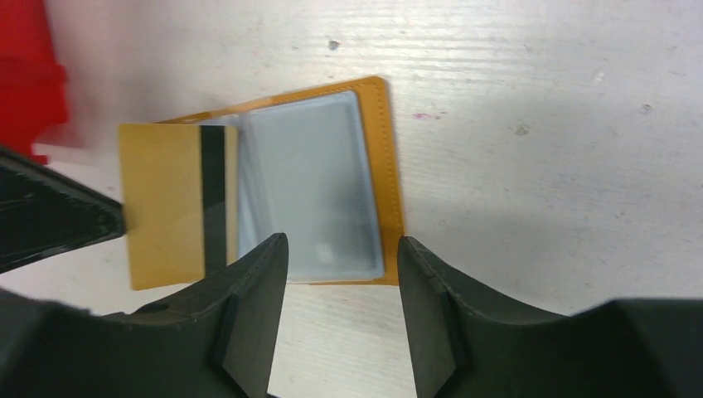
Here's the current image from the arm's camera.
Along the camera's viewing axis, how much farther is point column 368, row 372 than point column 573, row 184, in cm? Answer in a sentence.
Compared with point column 573, row 184, point column 368, row 372 is farther from the lens by 6.0 cm.
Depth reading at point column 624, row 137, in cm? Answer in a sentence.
In this image, the depth of point column 624, row 137 is roughly 14.1 cm.
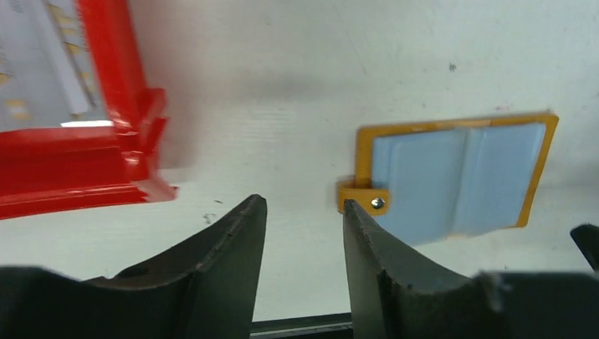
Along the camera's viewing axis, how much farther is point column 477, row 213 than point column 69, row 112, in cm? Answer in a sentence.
Compared with point column 69, row 112, point column 477, row 213 is farther from the lens by 8.5 cm.
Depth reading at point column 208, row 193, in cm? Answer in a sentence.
In this image, the depth of point column 208, row 193 is roughly 25.8 cm.
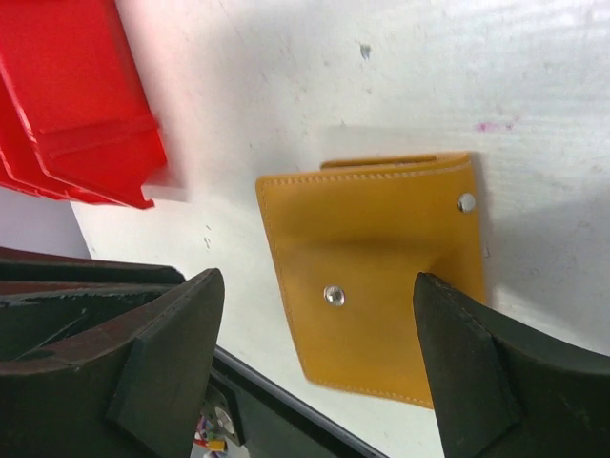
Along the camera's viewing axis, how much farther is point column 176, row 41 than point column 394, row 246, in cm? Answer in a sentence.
Compared with point column 394, row 246, point column 176, row 41 is farther from the lens by 9.3 cm.
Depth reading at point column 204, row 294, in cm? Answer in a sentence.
In this image, the depth of point column 204, row 294 is roughly 12.7 cm.
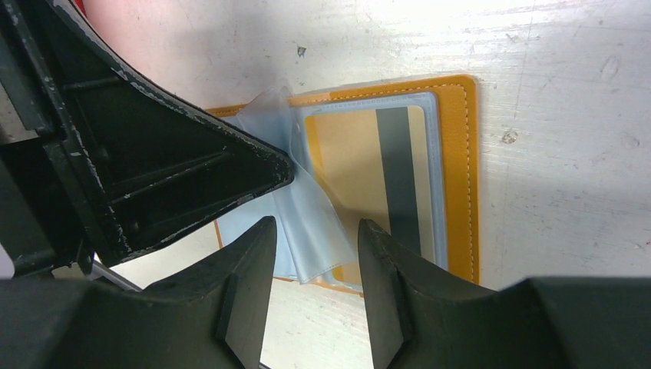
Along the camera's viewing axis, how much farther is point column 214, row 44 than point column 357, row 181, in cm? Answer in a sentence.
Compared with point column 357, row 181, point column 214, row 44 is farther from the lens by 2.4 cm.
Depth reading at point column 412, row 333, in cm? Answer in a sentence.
In this image, the depth of point column 412, row 333 is roughly 6.3 cm.
